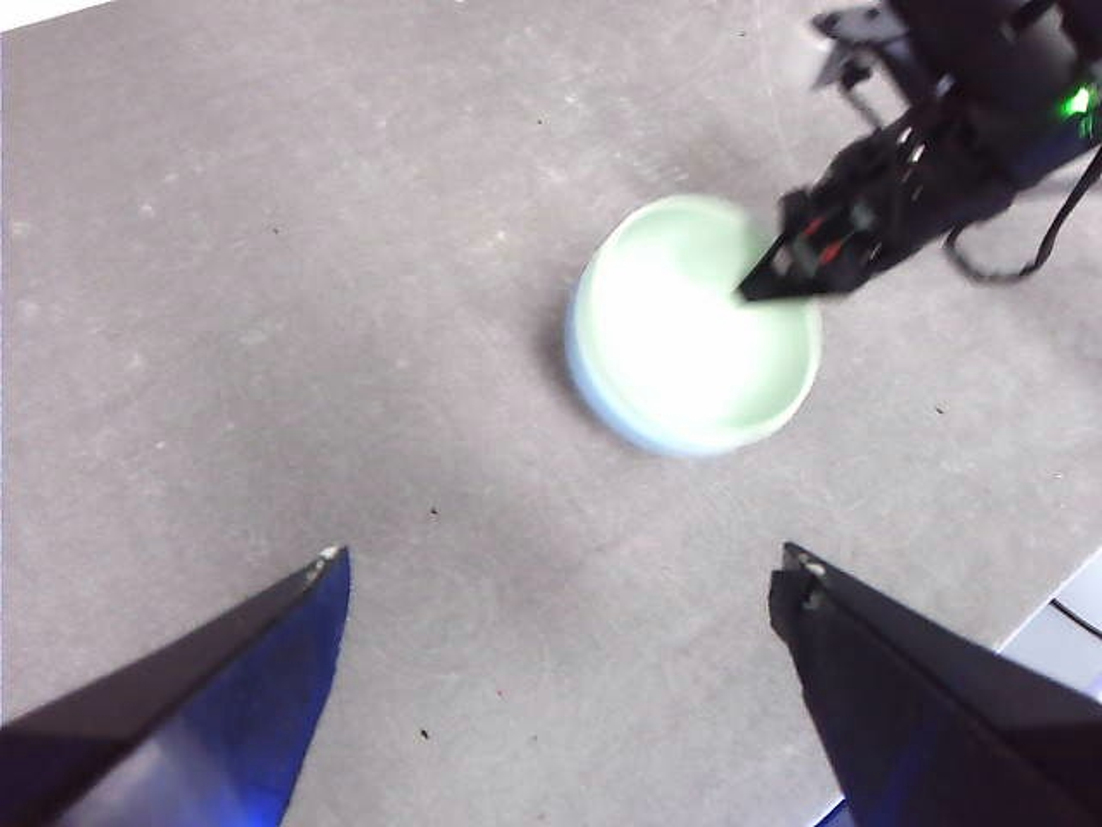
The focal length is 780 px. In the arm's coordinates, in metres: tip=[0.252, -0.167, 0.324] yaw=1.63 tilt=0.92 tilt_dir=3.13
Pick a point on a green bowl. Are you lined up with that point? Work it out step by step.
Green bowl: pixel (691, 369)
Where the gripper would land, going straight down: (512, 795)
Offset right in the picture ≈ 0.101 m
Offset up in the picture ≈ 0.226 m
Picture right, in the arm's axes = (cos(yaw), sin(yaw)) = (cos(1.63), sin(1.63)) = (-0.059, 0.998)
Picture up, in the arm's axes = (-sin(yaw), cos(yaw)) = (-0.998, -0.059)
Move = offset right × picture right + offset up × picture up = 0.101 × (-0.059, 0.998) + 0.226 × (-0.998, -0.059) = (-0.232, 0.087) m
Target = tip + move = (0.252, -0.167) + (-0.232, 0.087) = (0.020, -0.080) m
Length of the move = √((-0.232)² + 0.087²) = 0.248 m
Lined up (within 0.02 m)? 0.248 ≥ 0.02, so no
